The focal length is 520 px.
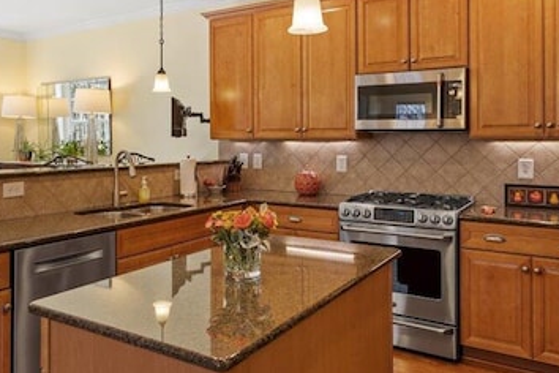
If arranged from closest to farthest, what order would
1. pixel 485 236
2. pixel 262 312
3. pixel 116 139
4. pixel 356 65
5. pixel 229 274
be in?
pixel 262 312 → pixel 229 274 → pixel 485 236 → pixel 356 65 → pixel 116 139

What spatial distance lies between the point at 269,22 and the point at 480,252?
2363mm

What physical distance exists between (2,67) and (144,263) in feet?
15.9

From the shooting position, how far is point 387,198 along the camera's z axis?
3.87 m

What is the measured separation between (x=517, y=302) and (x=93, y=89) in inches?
181

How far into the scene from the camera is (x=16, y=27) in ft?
20.8

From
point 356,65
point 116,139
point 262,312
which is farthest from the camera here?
point 116,139

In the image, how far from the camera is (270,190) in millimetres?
4702

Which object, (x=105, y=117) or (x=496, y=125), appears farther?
(x=105, y=117)

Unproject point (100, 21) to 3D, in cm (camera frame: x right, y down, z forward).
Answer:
(-215, -197, 593)

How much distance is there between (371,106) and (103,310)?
2.82 m

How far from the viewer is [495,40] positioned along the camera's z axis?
340cm

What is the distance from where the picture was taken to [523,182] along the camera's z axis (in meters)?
3.68

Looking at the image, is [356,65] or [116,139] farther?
[116,139]

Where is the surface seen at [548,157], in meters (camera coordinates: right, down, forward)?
(1.78, -0.21, 3.58)

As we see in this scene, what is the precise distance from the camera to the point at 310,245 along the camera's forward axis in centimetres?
229

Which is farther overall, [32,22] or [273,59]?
[32,22]

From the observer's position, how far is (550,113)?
3281mm

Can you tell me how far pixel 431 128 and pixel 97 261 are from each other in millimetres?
2339

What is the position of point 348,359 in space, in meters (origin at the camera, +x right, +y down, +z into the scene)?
(0.22, 0.57, 1.81)

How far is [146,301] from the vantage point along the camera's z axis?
1519 mm

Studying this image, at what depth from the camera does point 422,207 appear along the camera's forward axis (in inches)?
135

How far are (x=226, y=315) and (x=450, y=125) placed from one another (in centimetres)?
261
